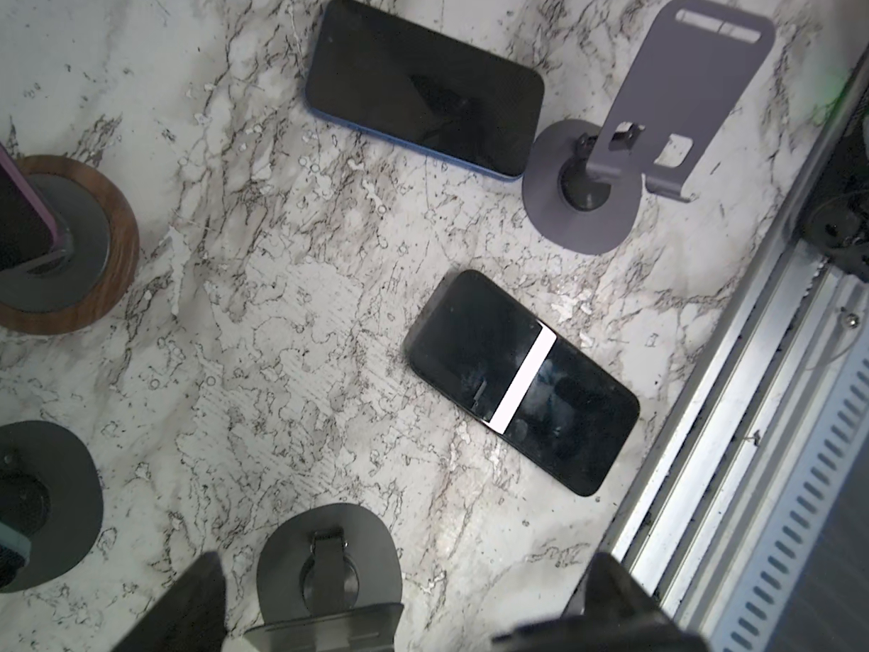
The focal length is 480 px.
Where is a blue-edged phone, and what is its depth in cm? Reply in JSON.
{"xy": [398, 81], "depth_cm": 29.2}
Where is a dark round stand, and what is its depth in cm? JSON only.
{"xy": [24, 472], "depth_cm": 25.6}
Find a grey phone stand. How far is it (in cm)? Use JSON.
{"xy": [705, 50], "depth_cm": 21.7}
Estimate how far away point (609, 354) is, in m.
0.313
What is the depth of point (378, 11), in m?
0.290
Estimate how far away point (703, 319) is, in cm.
32.4
